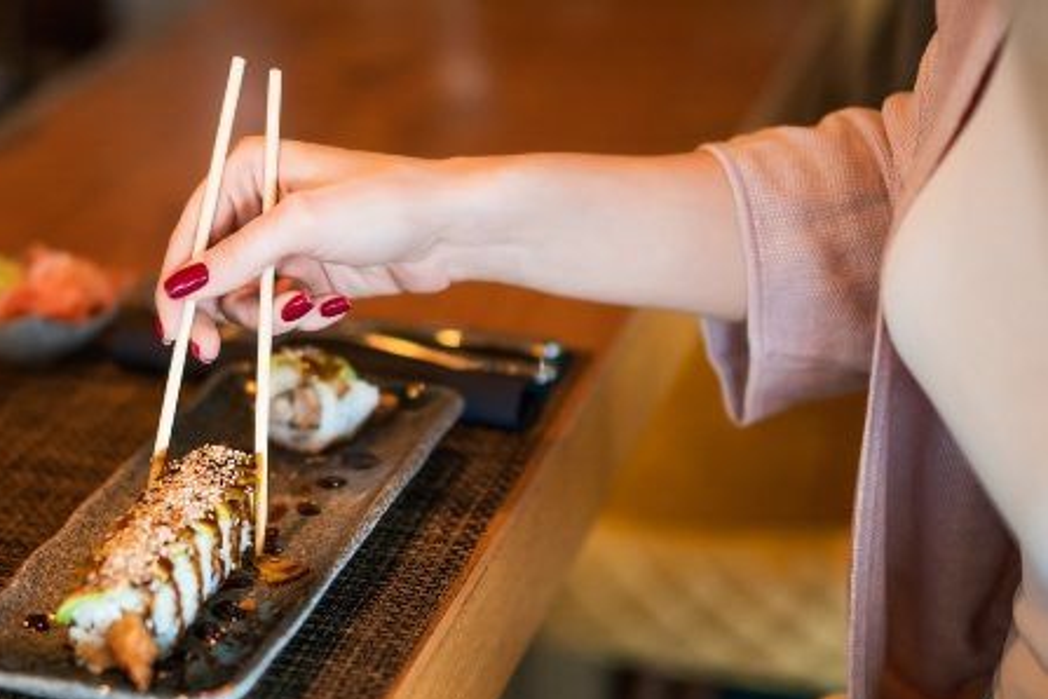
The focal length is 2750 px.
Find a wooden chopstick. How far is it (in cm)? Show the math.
Position in the image: (263, 331)
Opposite edges: (259, 552), (273, 69)
Size in the image = sqrt((273 - 259)^2 + (552 - 69)^2) = 483 px
Physical size ≈ 20.6 cm
Depth = focal length * physical size / size in the image = 2750 * 20.6 / 483 = 117.3 cm
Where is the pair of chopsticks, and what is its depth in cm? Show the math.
Position in the image: (261, 292)
Opposite edges: (242, 62), (261, 554)
Size in the image = sqrt((261 - 242)^2 + (554 - 62)^2) = 492 px
Physical size ≈ 21.0 cm
Depth = focal length * physical size / size in the image = 2750 * 21.0 / 492 = 117.4 cm
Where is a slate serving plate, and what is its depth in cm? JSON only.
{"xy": [219, 622], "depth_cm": 111.5}
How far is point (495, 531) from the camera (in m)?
1.227
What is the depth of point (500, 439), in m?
1.320
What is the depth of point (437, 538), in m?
1.219
